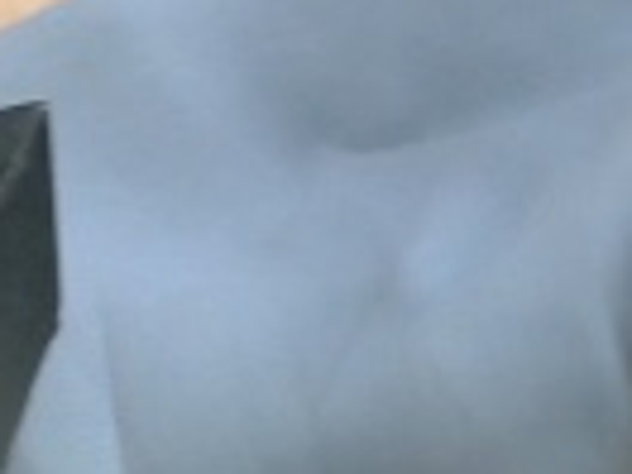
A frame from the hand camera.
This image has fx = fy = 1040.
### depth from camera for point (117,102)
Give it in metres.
The distance between the lens and point (117,102) is 0.216 m.

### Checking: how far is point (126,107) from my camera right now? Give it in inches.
The distance between the lens and point (126,107) is 8.5 in.

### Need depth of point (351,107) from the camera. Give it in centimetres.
In camera coordinates, point (351,107) has a depth of 20.2 cm.

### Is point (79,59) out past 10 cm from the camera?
Yes.

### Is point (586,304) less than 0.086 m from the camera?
No.

